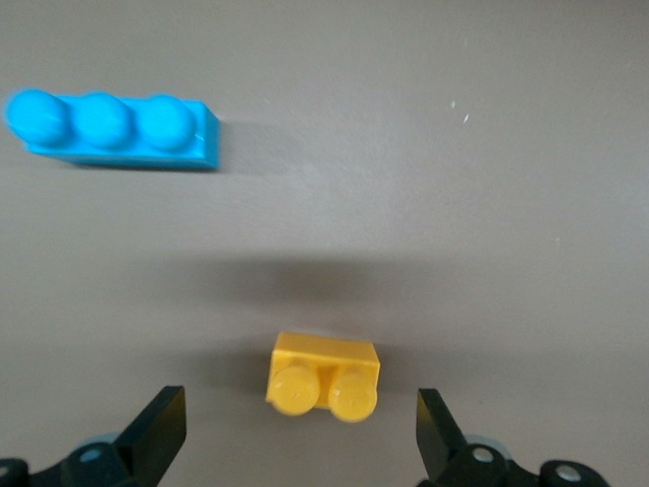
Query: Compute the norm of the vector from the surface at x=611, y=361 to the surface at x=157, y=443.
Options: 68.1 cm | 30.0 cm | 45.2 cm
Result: 30.0 cm
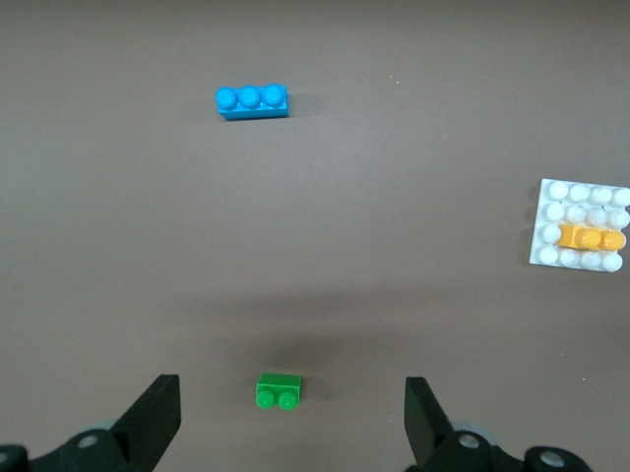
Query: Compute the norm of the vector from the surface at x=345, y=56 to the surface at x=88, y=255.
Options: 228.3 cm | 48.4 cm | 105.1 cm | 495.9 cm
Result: 48.4 cm
